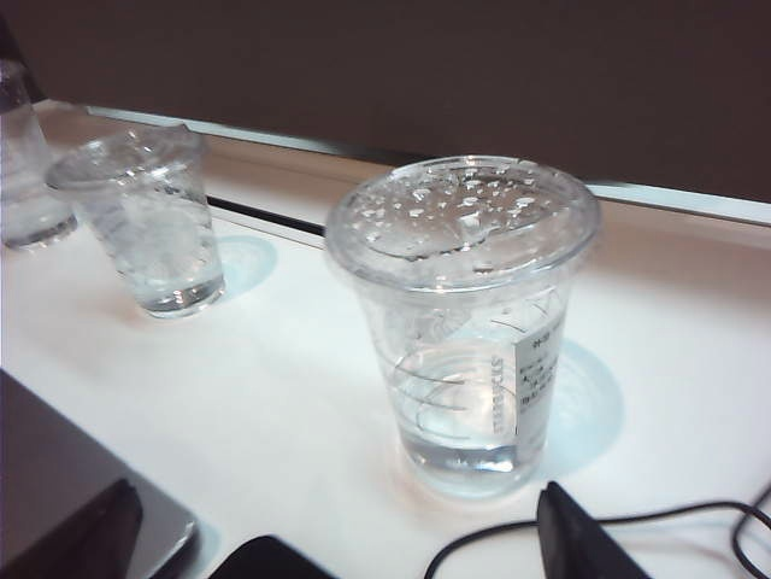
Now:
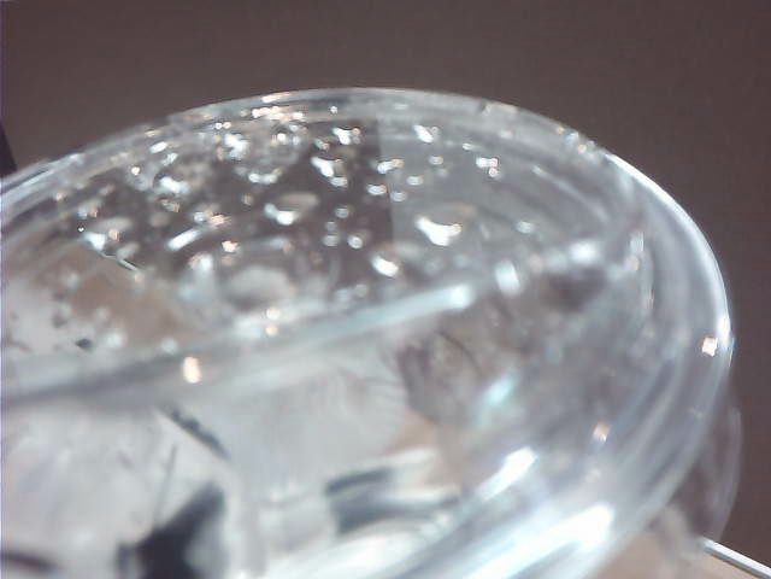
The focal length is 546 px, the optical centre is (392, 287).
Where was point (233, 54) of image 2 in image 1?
out of view
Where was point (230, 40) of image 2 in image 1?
out of view
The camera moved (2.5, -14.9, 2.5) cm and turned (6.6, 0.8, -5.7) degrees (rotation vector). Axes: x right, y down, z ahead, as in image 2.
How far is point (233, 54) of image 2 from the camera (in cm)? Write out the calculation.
Match in image 1: out of view, so can't triangulate
Depth ≈ 42.5 cm
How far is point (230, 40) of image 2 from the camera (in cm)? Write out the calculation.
Match in image 1: out of view, so can't triangulate
Depth ≈ 42.0 cm
